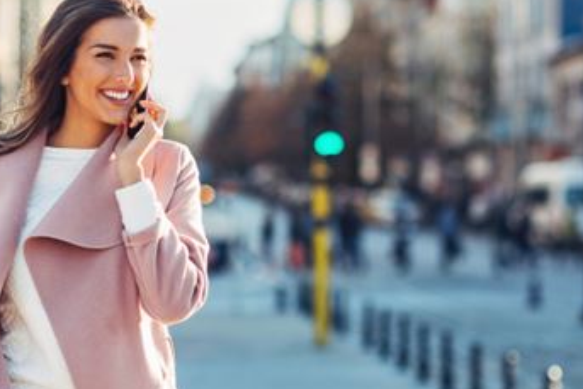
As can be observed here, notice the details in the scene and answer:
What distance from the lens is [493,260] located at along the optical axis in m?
46.3

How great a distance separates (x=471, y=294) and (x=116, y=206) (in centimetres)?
3180

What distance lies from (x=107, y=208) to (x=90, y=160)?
14 centimetres

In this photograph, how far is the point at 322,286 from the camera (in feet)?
71.2

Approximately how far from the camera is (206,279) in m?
3.95

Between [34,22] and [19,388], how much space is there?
70382 mm

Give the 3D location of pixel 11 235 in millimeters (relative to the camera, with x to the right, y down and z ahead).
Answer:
(-550, 80, 3926)

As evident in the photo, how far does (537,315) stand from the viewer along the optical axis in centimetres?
2880

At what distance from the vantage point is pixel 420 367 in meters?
17.4

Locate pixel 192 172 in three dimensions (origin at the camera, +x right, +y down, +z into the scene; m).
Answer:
(-0.20, -0.05, 4.13)

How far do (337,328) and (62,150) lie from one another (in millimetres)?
20538

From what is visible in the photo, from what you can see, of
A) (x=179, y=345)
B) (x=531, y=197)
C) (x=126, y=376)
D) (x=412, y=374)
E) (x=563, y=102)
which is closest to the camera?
(x=126, y=376)

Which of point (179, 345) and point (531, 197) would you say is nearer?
point (179, 345)

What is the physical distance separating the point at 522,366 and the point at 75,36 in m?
16.2

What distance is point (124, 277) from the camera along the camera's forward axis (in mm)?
3892

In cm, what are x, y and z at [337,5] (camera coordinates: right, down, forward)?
(53, -218, 2324)

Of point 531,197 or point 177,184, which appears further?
point 531,197

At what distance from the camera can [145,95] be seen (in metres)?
4.09

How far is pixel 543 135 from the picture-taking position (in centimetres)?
7934

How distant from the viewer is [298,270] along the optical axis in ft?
134

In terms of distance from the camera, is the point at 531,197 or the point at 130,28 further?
the point at 531,197

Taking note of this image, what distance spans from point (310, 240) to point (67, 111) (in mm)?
31727

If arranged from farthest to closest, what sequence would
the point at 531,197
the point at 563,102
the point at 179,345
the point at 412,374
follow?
the point at 563,102 > the point at 531,197 > the point at 179,345 > the point at 412,374
